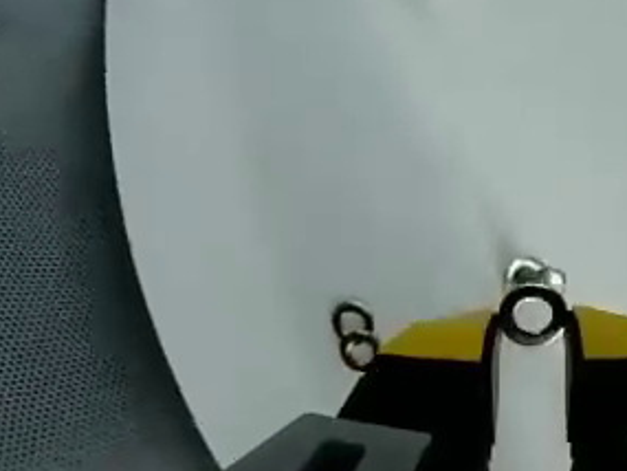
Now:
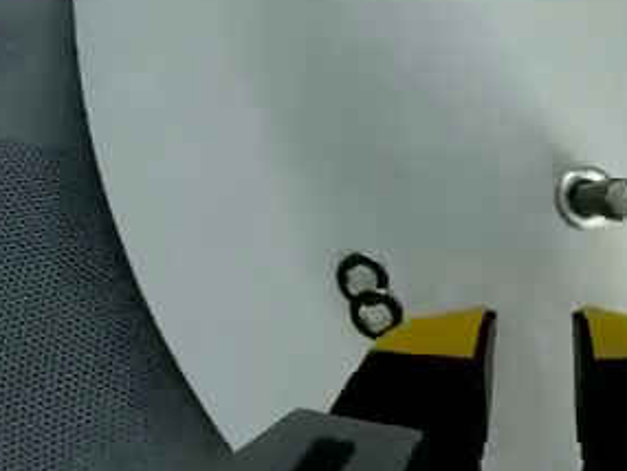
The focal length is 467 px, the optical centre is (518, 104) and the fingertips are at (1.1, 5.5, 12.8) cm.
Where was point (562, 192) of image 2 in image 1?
[508, 275]
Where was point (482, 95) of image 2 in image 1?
[459, 193]
